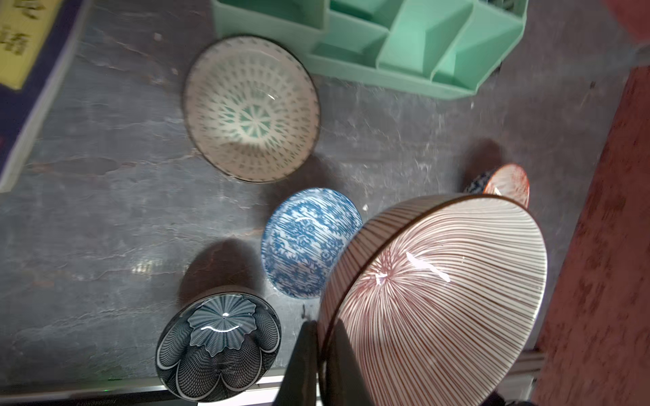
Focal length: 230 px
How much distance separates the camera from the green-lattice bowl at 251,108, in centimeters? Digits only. 24.4
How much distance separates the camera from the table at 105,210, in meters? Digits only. 0.221
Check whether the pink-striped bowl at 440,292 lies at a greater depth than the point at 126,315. no
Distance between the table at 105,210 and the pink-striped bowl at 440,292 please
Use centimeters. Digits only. 29.7
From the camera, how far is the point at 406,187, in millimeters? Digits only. 349
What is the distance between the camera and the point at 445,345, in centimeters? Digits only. 13.2
